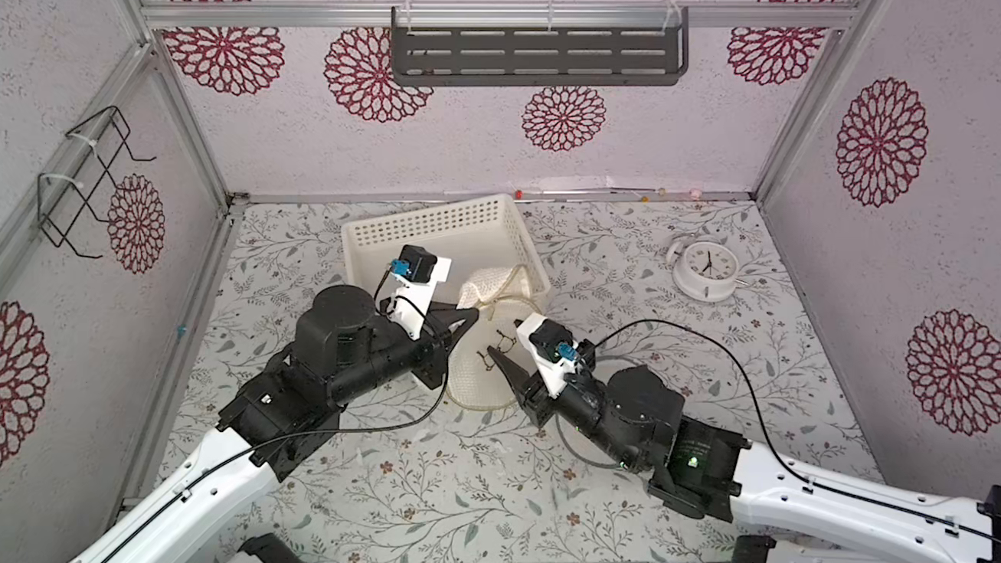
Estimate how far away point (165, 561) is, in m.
0.434
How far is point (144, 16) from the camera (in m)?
0.931
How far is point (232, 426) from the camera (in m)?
0.492
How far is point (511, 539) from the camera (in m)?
0.809
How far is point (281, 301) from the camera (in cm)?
106.7
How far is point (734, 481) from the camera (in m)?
0.520
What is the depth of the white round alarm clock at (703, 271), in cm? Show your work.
Edge pixels: (703, 240), (703, 302)
True size ≈ 12.1 cm
Apparent size = 302 - 240 = 62 px
Focal length ≈ 570 px
Depth = focal length * true size / apparent size = 570 * 12.1 / 62 = 111.2 cm
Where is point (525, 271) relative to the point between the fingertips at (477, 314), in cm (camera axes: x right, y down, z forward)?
6.2, -4.9, 5.1
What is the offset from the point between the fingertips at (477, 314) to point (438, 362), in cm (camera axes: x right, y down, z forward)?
-4.2, 4.0, -9.1
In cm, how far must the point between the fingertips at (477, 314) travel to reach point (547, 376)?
12.5
